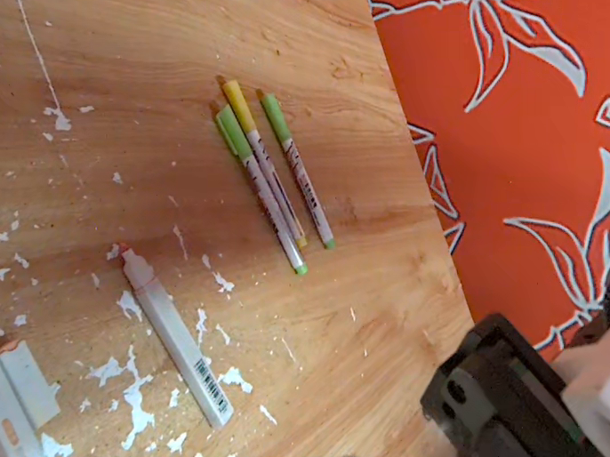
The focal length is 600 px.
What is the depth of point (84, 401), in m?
0.302
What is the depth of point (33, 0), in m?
0.360
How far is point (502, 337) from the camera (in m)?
0.200
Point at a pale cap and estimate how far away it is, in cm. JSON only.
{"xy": [28, 385], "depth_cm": 27.4}
